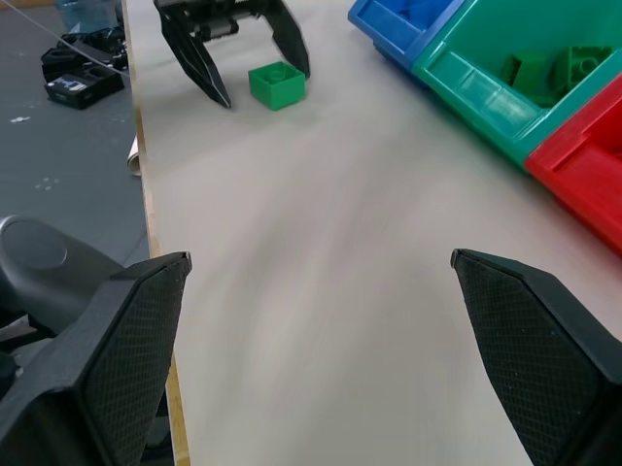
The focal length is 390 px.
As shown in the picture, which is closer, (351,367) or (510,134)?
(351,367)

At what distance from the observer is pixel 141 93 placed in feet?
0.98

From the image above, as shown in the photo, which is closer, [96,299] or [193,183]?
[96,299]

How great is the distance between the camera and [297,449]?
13.3 centimetres

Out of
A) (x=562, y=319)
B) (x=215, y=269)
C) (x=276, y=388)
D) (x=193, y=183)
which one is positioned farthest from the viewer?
(x=193, y=183)

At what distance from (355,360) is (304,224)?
0.263ft

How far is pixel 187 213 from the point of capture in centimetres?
21.4

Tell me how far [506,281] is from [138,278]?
2.92 inches

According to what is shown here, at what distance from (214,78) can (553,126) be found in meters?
0.21

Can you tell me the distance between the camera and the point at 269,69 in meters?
0.28

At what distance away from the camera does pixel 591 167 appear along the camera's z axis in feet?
0.60

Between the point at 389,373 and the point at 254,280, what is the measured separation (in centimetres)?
7.4

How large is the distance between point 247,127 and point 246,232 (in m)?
0.10

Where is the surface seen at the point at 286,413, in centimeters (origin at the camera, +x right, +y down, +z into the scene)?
(-0.7, 6.7, 14.2)

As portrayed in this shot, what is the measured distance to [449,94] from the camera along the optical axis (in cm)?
24.8

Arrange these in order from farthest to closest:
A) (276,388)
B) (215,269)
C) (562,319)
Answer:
(215,269) > (276,388) > (562,319)

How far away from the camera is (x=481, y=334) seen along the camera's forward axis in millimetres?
88

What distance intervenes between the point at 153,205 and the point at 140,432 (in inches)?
6.53

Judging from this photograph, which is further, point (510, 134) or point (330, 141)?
point (330, 141)

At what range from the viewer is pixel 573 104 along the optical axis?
0.628 feet

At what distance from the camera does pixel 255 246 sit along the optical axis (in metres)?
0.20

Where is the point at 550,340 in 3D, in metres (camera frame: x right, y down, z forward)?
(0.042, 0.019, 0.065)

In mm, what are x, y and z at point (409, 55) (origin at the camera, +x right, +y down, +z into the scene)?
(76, -128, 276)
